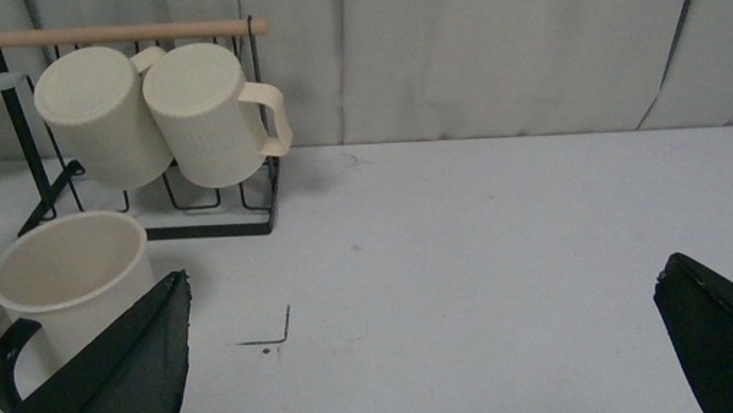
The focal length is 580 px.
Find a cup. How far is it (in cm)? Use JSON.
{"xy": [67, 277], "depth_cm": 40.7}
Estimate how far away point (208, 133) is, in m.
0.430
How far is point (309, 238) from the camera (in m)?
0.516
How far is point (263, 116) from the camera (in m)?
0.477
